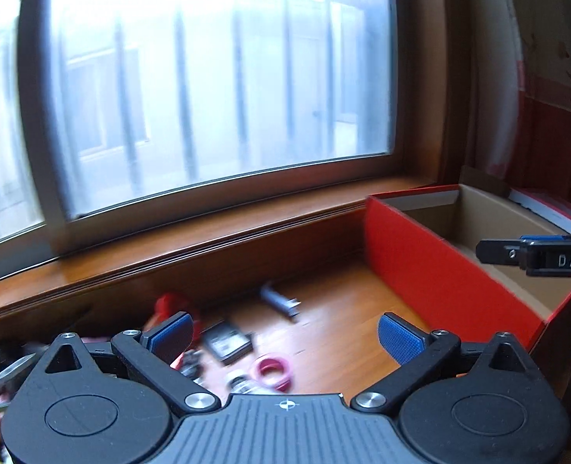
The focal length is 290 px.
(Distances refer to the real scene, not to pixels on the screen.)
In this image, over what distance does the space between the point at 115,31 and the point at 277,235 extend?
0.470 meters

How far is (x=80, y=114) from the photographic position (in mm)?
391

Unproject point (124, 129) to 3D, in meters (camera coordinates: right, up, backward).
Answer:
(-0.295, 0.191, -0.451)

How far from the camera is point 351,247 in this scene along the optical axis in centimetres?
47.9

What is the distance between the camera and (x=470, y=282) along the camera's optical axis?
26.4 cm

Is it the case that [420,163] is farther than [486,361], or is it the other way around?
[420,163]

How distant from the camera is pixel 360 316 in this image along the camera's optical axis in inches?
14.47

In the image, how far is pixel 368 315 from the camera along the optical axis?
0.369m

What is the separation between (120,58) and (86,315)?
0.428 metres

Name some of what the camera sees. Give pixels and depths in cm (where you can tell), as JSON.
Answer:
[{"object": "grey cylinder", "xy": [279, 300], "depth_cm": 38.0}, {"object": "wooden window sill", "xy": [203, 228]}, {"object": "box", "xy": [436, 275], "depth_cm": 31.7}, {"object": "pink ring", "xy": [271, 372]}]

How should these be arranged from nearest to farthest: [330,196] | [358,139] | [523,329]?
[523,329] < [330,196] < [358,139]

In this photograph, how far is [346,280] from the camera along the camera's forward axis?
437 mm

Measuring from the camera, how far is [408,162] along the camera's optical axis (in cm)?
63.1

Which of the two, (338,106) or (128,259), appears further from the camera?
(338,106)

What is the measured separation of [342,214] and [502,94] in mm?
489

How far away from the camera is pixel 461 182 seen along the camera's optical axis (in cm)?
50.4

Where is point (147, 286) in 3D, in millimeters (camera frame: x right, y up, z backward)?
(-172, -67, -330)

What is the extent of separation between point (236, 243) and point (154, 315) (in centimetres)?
14.5
